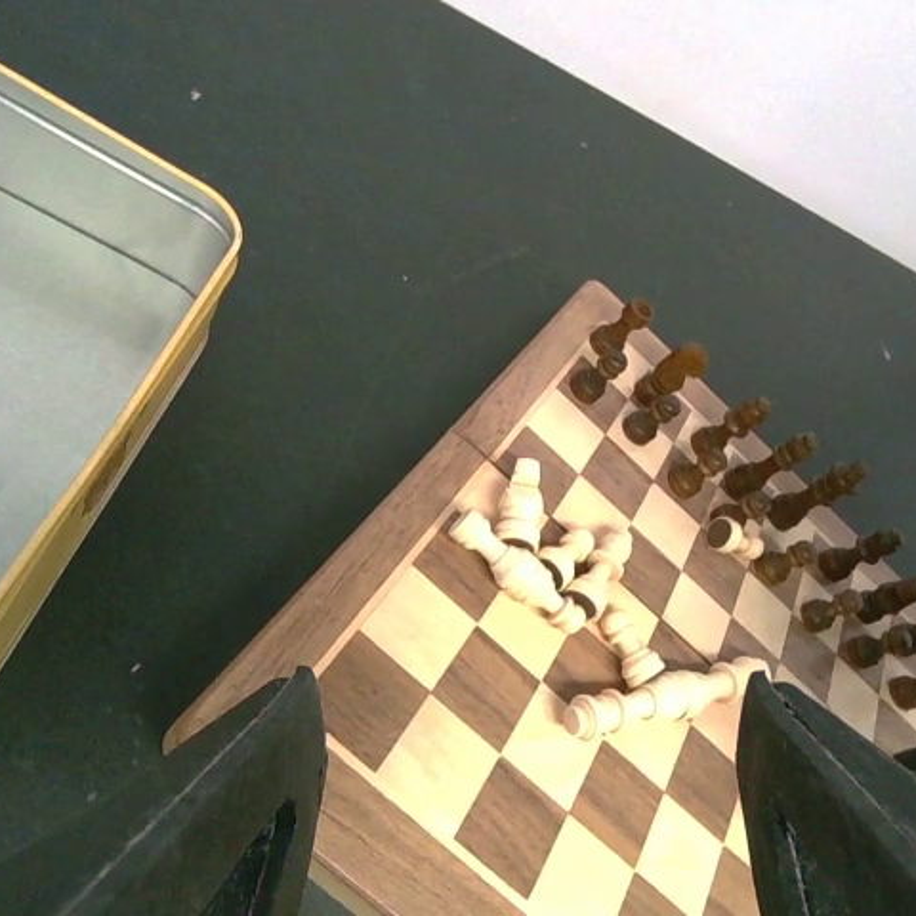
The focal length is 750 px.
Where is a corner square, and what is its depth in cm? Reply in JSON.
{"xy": [516, 853], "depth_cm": 22.8}
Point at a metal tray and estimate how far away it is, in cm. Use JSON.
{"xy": [75, 258], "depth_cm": 26.1}
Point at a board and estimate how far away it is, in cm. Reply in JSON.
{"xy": [499, 811], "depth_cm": 23.1}
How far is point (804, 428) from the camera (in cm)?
47.7
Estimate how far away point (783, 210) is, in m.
0.620
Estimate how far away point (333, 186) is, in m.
0.352
